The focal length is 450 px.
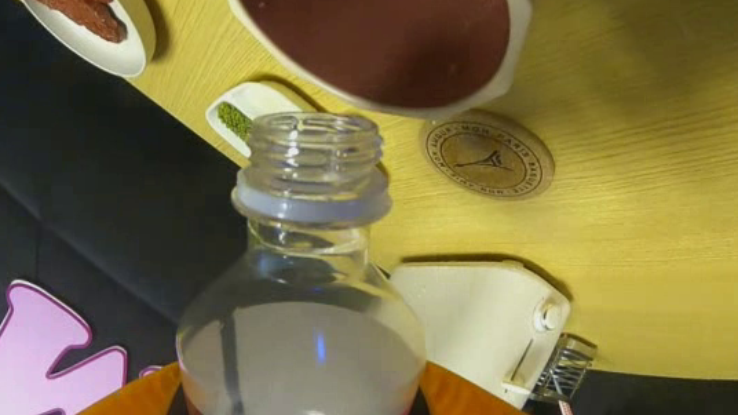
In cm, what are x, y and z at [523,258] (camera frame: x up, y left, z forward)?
(-6.0, -15.8, 43.8)

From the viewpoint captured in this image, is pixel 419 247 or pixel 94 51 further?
pixel 419 247

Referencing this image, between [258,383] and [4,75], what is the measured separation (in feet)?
2.37

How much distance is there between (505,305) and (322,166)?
32.6 cm

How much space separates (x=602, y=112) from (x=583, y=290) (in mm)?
298

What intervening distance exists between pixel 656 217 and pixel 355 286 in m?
0.27

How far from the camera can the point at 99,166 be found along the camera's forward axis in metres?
0.55

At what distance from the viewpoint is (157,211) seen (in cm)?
58.4

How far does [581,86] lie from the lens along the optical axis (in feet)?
0.69

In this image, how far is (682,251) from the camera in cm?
29.2

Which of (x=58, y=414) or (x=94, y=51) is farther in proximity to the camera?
(x=58, y=414)

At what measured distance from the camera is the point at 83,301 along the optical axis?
20.77 inches

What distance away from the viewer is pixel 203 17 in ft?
0.97

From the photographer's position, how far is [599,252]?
35.7cm

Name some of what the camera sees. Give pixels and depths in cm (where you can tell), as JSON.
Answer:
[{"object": "bottle", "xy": [300, 356], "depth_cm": 9.1}, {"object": "table", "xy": [719, 189]}, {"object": "small plate", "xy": [77, 2], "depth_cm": 29.4}, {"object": "round coaster", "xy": [488, 157], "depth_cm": 29.6}]

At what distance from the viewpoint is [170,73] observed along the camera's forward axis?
0.41 metres

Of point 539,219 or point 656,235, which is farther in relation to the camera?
point 539,219

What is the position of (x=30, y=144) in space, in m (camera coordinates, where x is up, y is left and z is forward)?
(0.099, 0.483, 0.511)
